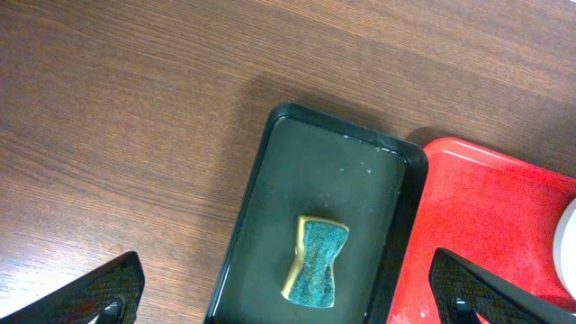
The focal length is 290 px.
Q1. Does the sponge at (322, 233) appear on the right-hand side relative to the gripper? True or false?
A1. True.

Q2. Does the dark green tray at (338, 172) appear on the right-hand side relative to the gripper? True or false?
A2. True.

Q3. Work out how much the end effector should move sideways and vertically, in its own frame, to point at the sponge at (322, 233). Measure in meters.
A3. right 0.037, then down 0.137

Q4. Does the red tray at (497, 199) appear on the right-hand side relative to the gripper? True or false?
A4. True.

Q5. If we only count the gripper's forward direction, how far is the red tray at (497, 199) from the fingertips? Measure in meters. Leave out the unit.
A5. 0.247

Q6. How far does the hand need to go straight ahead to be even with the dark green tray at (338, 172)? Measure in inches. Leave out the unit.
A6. 9.4

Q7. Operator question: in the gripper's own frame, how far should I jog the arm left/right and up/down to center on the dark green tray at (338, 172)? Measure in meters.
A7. right 0.060, then down 0.093

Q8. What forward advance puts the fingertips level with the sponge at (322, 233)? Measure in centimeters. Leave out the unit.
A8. 18.1

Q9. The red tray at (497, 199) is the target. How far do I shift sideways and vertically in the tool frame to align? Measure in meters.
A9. right 0.271, then down 0.136

